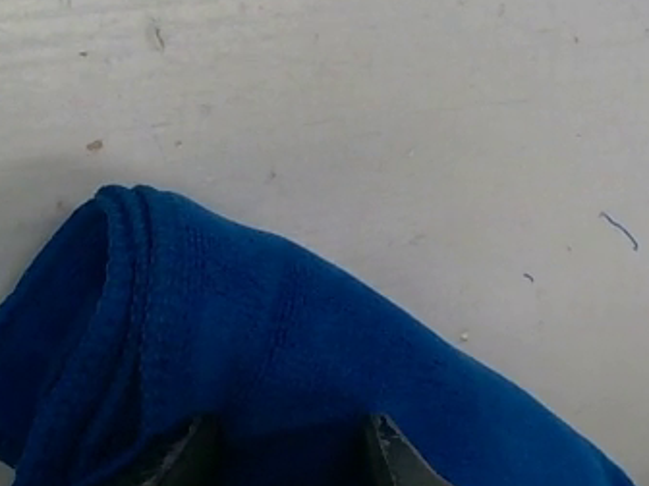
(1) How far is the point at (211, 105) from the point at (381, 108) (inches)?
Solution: 1.9
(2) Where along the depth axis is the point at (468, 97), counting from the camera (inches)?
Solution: 8.8
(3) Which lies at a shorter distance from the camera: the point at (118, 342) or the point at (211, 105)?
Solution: point at (118, 342)
